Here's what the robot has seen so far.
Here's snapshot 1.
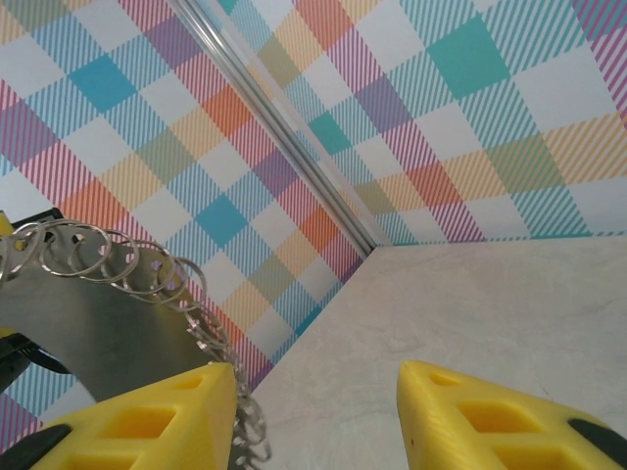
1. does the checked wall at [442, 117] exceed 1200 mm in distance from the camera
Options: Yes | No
No
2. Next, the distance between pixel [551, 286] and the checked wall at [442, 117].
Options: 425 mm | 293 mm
293 mm
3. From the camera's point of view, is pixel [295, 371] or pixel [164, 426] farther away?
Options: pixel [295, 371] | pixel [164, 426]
pixel [295, 371]
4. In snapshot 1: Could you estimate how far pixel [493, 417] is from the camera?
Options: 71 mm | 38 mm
71 mm
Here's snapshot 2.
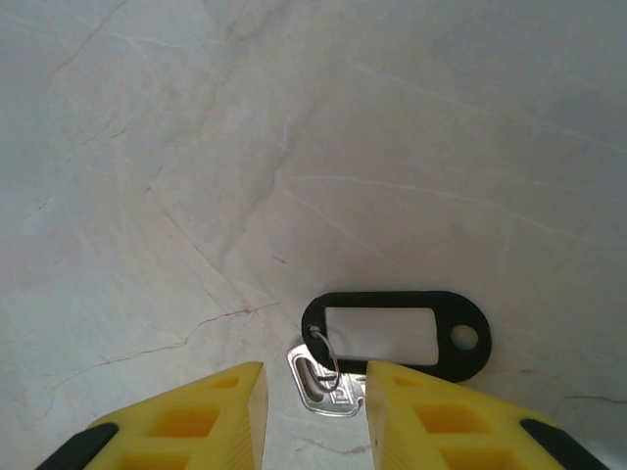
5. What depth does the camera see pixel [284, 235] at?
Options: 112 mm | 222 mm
112 mm
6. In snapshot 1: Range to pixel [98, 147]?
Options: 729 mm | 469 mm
729 mm
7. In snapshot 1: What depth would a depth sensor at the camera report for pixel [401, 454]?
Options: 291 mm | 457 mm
457 mm
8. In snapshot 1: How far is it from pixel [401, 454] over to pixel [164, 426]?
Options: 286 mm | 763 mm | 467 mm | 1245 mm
467 mm
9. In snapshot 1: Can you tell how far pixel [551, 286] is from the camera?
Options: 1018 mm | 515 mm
515 mm
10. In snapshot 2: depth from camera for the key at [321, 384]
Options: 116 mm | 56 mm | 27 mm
116 mm
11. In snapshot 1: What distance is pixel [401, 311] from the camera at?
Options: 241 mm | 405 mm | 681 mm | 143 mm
681 mm
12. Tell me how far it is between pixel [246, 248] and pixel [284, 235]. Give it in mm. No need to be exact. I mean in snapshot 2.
16 mm
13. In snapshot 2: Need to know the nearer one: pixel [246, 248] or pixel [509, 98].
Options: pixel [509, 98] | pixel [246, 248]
pixel [509, 98]
